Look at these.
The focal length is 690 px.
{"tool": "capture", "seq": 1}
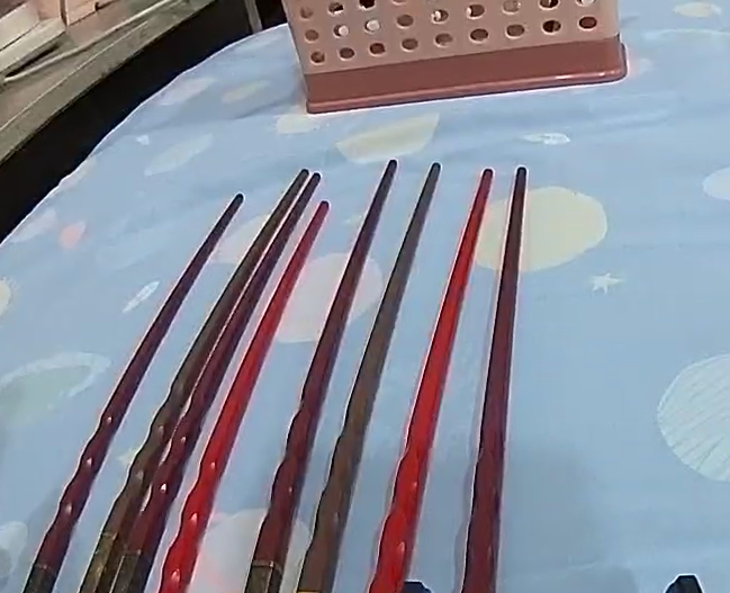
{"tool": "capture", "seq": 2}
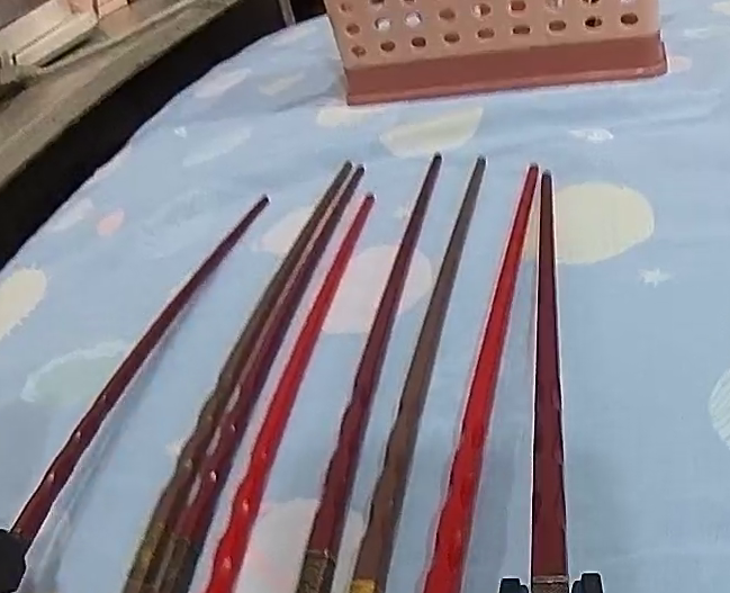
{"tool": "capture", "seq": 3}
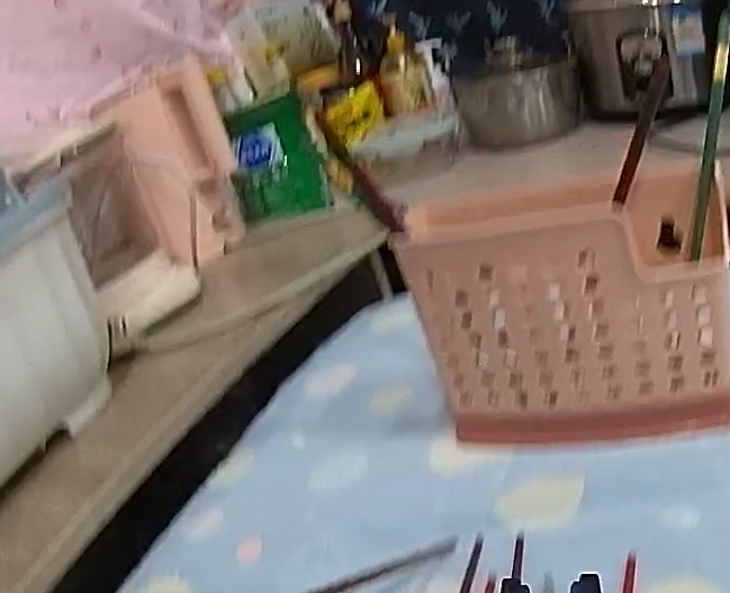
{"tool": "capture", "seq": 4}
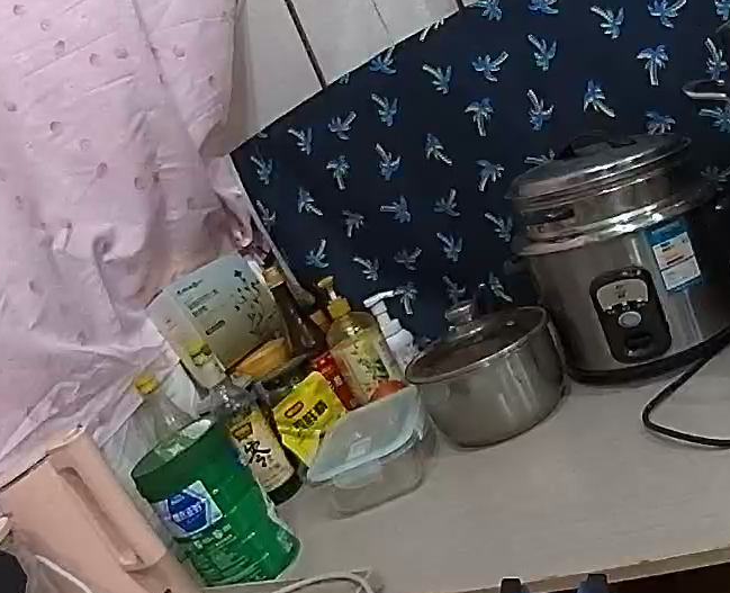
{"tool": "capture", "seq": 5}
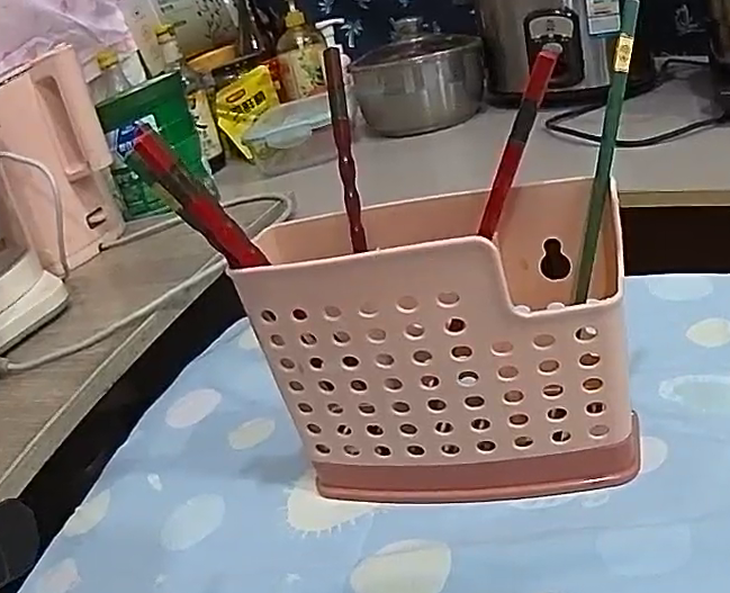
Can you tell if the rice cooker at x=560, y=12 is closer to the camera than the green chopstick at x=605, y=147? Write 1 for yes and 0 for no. 0
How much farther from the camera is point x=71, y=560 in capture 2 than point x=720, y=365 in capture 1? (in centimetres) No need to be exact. 3 centimeters
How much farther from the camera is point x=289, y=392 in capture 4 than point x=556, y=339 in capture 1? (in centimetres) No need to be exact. 79 centimeters
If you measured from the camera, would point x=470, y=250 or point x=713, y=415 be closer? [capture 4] point x=713, y=415
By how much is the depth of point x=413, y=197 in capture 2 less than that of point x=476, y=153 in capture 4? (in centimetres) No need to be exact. 75 centimeters
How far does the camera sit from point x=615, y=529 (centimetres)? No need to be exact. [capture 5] 30 centimeters
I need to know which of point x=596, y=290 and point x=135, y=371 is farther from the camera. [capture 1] point x=135, y=371
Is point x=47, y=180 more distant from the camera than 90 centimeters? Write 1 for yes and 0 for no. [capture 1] 0
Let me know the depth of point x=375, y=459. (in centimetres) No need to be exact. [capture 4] 77 centimeters
